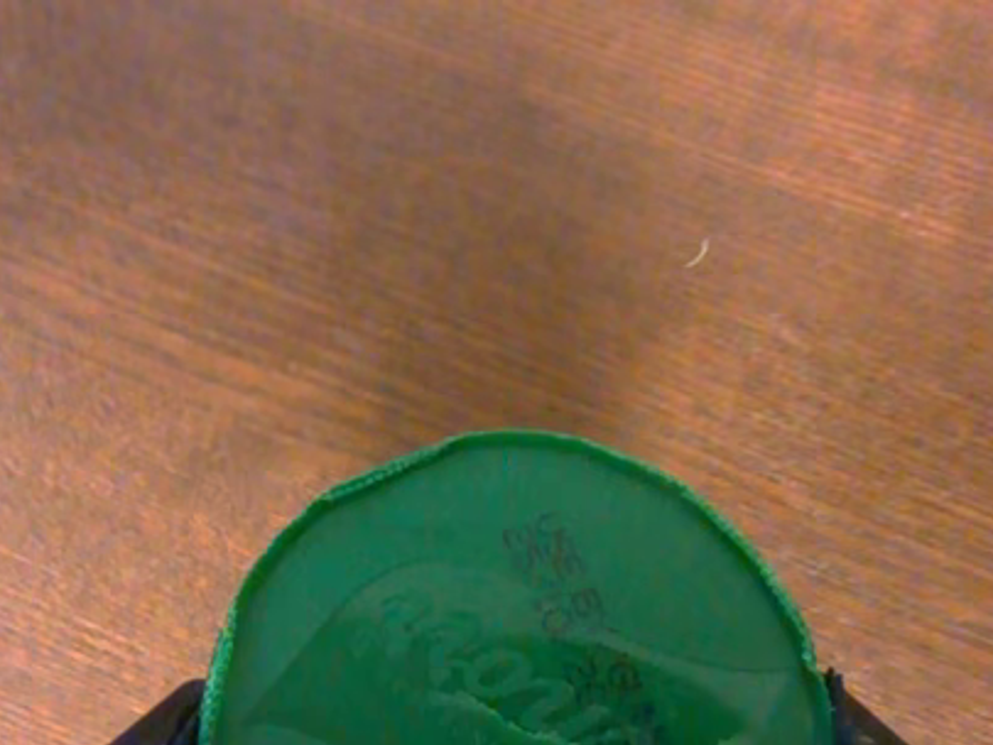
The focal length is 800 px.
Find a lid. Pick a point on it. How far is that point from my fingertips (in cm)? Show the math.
Where the fingertips would meet: pixel (493, 730), depth ≈ 9.5 cm
Lid: pixel (516, 702), depth ≈ 7.4 cm
Ahead = object depth - fingertip depth = 7.4 - 9.5 = -2.1 cm
Right of the fingertips ≈ 0.2 cm
Down from the fingertips ≈ -1.0 cm
Total distance = √(ahead² + right² + down²) = √((-2.1)² + 0.2² + (-1.0)²) = 2.3 cm
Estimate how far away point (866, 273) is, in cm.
20.6
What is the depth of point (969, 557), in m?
0.197
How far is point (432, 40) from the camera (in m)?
0.213
